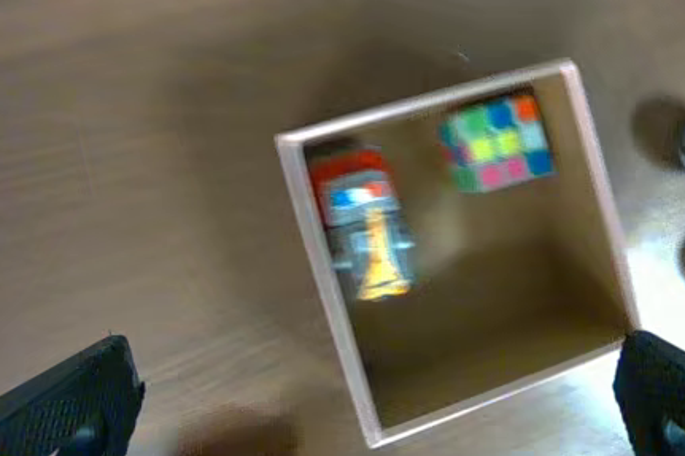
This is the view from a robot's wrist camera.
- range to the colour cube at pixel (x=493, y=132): 35.9 cm
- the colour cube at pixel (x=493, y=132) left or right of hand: Right
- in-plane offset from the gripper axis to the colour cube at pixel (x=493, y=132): Right 7.6 cm; down 5.7 cm
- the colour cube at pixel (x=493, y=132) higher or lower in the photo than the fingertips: Higher
